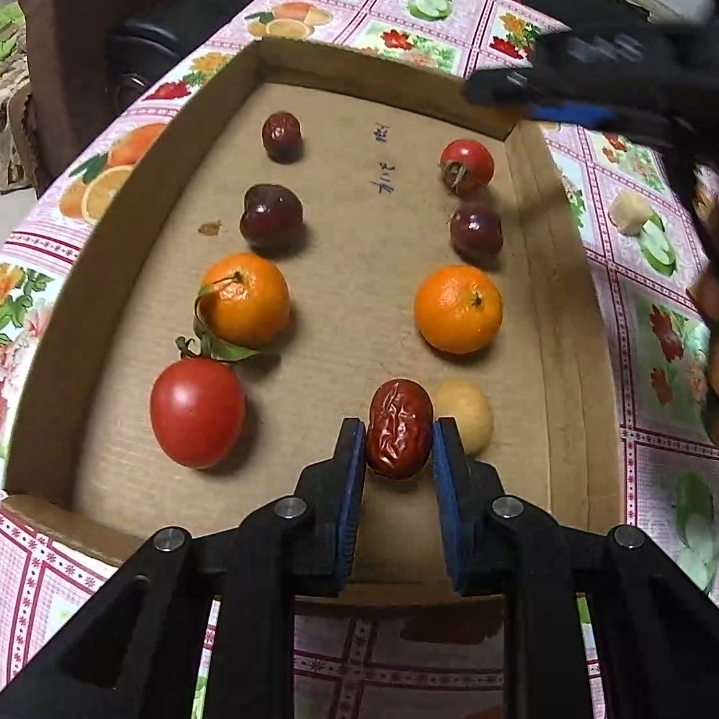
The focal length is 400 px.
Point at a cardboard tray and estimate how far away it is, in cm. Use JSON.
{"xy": [88, 471], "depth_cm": 10.8}
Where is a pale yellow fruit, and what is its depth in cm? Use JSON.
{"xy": [459, 398], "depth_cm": 13.8}
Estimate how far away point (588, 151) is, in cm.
32.1
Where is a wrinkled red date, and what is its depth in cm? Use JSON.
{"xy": [401, 406], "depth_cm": 12.0}
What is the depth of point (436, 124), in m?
0.264
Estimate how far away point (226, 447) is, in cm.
11.5
